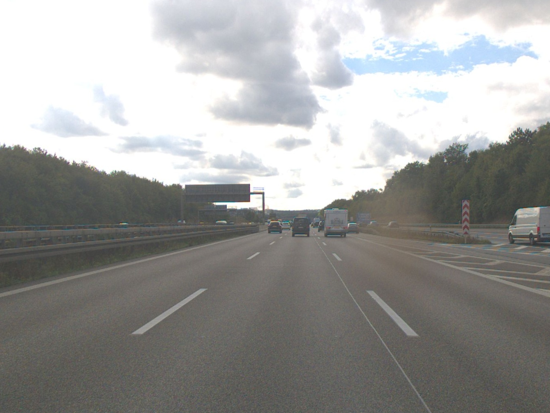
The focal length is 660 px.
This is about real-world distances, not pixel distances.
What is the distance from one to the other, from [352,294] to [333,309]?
2329mm

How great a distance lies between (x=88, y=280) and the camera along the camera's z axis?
55.6 feet

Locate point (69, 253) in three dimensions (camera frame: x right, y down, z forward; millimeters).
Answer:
(-6394, 1403, 21091)

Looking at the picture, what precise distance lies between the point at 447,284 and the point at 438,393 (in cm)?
1058

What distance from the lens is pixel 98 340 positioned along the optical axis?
8.66 meters

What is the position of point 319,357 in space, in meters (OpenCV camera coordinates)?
(0.50, 1.60, 7.30)

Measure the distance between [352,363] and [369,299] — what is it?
227 inches

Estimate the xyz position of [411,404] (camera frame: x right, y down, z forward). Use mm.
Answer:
(1151, 1588, 5473)

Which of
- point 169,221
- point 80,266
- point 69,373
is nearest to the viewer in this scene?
point 69,373

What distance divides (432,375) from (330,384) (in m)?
1.12

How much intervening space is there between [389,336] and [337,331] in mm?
797

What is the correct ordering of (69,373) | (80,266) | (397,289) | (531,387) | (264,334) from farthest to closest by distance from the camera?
(80,266) → (397,289) → (264,334) → (69,373) → (531,387)

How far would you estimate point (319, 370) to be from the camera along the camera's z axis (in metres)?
6.81

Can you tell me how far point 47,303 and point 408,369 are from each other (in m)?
7.93

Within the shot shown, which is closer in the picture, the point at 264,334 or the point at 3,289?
the point at 264,334

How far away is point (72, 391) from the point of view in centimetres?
608

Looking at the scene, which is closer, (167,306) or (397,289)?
(167,306)

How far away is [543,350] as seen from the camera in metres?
7.79

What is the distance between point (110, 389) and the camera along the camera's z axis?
606 cm

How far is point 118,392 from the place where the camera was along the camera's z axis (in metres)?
5.97

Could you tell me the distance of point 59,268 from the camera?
2058 cm

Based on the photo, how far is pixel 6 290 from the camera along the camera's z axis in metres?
14.7
